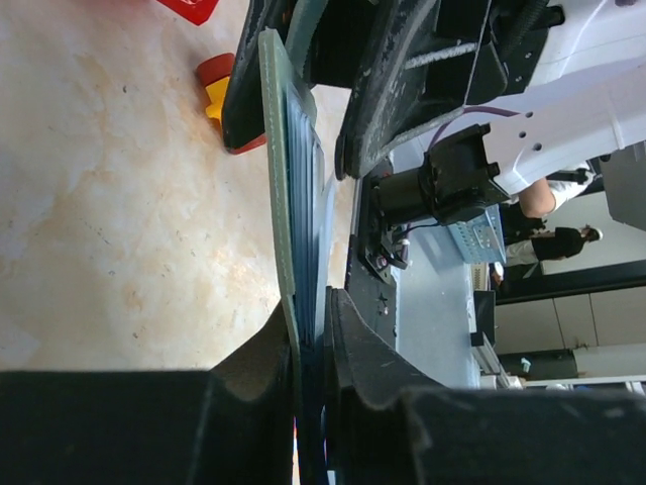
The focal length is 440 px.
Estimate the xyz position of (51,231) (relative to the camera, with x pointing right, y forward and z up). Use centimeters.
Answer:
(-11.4, 18.0, 0.4)

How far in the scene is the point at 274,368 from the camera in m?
0.081

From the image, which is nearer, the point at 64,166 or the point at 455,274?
the point at 64,166

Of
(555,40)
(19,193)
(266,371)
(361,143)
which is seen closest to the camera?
(266,371)

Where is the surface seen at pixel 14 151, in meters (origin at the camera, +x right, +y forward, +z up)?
(-0.125, 0.173, 0.037)

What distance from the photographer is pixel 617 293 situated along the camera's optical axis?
4.442 m

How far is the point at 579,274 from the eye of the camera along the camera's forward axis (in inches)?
177.56

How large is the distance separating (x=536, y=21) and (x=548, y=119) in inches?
7.11

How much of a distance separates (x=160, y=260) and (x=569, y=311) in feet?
17.164

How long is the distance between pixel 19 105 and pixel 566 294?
5179 mm

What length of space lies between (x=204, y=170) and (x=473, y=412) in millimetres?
263

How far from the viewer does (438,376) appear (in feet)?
2.117

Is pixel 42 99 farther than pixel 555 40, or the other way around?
pixel 555 40

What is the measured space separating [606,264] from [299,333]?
5165 millimetres

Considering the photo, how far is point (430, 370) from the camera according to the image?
0.610 m

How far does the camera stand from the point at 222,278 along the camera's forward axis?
0.887ft

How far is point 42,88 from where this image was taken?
18.9 centimetres

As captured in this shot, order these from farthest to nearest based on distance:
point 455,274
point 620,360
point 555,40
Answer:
point 620,360, point 455,274, point 555,40

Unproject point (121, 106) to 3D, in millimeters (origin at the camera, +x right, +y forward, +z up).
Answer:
(-106, 227, 71)

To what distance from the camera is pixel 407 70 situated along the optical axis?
13.7cm

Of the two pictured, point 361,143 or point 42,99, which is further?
point 42,99

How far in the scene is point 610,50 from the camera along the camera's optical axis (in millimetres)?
274

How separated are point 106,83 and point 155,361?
0.143 m
